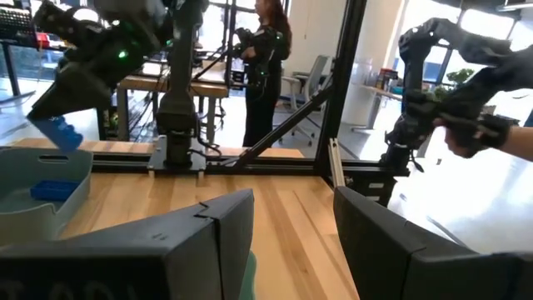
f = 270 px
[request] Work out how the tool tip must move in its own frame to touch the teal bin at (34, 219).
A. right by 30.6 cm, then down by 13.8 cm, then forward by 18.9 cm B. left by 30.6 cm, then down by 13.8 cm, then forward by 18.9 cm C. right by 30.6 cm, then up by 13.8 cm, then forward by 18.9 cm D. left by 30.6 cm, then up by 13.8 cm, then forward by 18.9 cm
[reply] B.
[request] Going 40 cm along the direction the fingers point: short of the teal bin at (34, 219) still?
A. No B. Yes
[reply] A.
